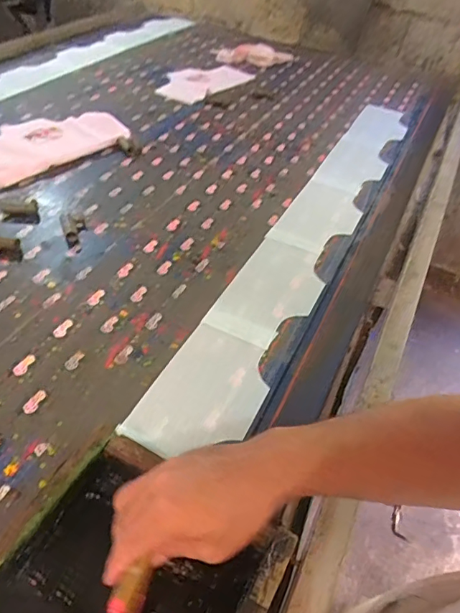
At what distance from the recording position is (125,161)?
41.53 inches

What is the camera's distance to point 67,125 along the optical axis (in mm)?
1120

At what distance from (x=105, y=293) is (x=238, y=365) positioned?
0.24 m

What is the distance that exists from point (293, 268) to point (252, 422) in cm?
32.1

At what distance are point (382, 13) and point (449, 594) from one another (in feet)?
8.55

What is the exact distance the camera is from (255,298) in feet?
2.42

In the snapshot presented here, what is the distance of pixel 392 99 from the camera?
61.15 inches

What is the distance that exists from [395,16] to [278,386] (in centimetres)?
234.3

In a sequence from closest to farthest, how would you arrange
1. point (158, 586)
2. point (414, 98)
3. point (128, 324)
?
point (158, 586)
point (128, 324)
point (414, 98)

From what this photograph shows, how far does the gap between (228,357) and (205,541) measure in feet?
1.07

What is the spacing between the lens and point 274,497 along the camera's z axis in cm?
35.7

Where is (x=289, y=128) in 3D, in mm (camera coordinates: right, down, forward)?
(158, -467, 1270)

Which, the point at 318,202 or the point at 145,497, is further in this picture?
the point at 318,202

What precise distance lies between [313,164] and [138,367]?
0.70m

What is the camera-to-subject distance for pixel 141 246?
83.3 centimetres

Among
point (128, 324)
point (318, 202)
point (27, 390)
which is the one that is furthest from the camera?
point (318, 202)

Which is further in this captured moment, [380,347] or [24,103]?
[24,103]

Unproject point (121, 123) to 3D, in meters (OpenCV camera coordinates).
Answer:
(-0.253, -0.426, 1.139)

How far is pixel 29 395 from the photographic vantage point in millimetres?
586

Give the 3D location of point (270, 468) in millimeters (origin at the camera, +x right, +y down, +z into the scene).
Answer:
(32, 126, 359)

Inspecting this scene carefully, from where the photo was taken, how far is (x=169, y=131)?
3.961 ft

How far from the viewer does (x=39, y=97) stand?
1.28 meters

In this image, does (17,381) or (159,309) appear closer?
(17,381)
